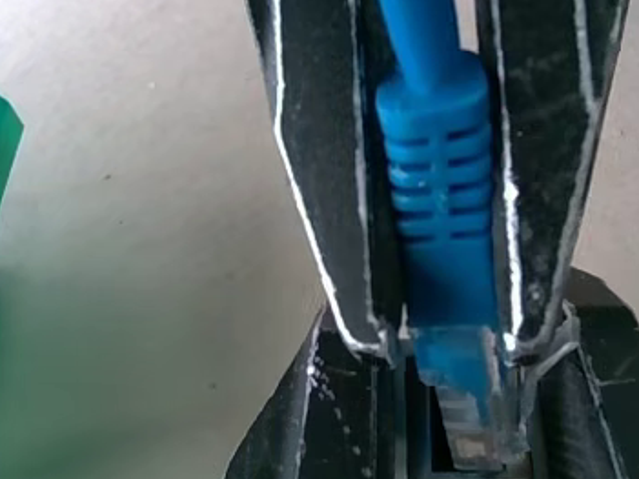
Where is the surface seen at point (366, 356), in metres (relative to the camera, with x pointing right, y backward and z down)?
(0.005, -0.068, 0.011)

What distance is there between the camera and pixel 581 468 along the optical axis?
64 mm

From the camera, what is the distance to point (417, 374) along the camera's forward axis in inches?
2.90

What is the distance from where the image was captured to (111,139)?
0.652ft

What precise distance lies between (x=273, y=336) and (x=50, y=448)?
1.72 inches

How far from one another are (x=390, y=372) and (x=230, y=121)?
0.134 metres

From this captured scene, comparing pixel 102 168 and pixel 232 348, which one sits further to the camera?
pixel 102 168

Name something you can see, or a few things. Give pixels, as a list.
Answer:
- clear plug [466,407]

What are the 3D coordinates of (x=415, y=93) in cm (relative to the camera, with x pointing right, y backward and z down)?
(0.7, -5.3, -1.1)

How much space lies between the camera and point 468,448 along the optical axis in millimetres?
74

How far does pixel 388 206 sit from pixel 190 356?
0.086 meters

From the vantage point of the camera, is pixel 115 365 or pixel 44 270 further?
pixel 44 270

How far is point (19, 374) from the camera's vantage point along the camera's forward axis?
0.144 m

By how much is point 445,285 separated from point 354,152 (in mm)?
14

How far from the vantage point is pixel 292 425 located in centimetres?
6.5

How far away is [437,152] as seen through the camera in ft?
0.182

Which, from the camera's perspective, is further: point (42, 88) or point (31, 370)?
point (42, 88)

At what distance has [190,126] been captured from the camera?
0.195m
